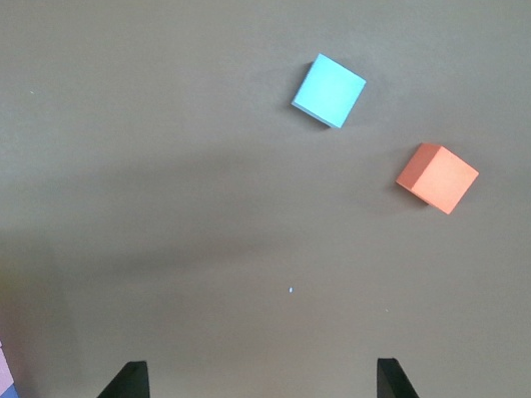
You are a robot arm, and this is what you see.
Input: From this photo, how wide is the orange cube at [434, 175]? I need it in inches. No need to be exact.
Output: Probably around 3 in.
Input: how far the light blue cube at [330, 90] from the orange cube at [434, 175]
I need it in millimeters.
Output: Looks like 160 mm.
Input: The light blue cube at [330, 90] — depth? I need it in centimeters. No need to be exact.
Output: I'd estimate 43 cm.
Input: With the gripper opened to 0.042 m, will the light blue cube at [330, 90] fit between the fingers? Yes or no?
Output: no
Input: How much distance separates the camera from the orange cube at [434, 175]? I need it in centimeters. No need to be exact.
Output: Estimated at 46 cm.
